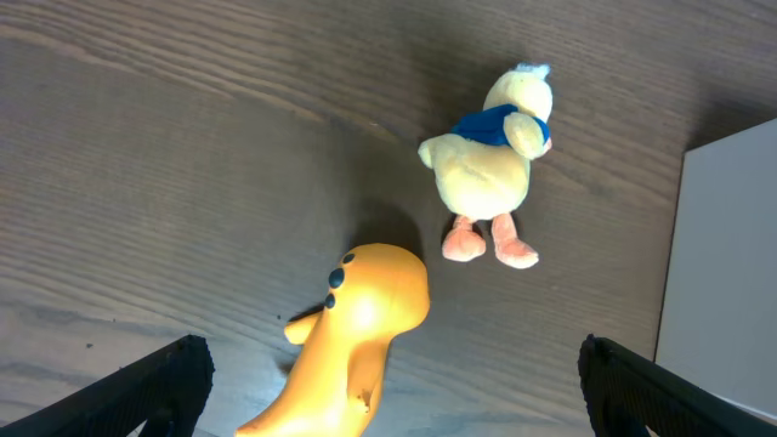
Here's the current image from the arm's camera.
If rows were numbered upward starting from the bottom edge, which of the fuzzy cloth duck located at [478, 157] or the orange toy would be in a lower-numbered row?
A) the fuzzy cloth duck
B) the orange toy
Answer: B)
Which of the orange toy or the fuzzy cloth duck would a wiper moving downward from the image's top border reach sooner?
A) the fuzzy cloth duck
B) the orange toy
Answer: A)
